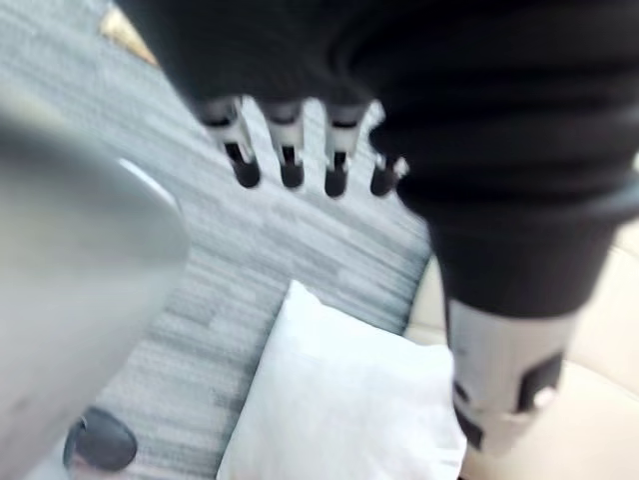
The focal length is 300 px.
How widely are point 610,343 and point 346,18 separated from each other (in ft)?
1.838

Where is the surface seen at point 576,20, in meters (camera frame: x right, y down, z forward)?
(0.032, -0.029, 0.038)

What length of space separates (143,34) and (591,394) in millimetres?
563

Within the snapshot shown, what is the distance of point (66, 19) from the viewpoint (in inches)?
18.80

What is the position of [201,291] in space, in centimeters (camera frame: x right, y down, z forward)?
(-23.0, 7.7, 54.9)

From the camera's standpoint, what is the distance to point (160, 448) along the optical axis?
19.97 inches

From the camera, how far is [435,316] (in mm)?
575

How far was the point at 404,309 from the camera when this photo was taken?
2.450 ft

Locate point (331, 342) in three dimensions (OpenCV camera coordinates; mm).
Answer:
(7, 147, 476)

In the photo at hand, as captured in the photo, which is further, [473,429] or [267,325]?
[267,325]

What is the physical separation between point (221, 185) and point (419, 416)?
0.499m

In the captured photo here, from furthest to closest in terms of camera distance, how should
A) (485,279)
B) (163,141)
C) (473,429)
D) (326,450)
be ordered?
(163,141) → (326,450) → (473,429) → (485,279)

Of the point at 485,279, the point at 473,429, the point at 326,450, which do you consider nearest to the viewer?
the point at 485,279

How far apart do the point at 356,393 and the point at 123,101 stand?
597 mm

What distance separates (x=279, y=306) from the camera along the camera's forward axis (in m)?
0.609

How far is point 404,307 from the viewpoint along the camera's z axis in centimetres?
74.7

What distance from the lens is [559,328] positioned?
63mm

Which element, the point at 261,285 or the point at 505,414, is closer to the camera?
the point at 505,414

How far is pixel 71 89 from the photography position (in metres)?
0.480

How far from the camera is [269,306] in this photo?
601 mm

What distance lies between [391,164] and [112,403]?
0.568m

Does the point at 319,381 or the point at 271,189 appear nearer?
the point at 319,381

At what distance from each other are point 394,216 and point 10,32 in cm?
76.1
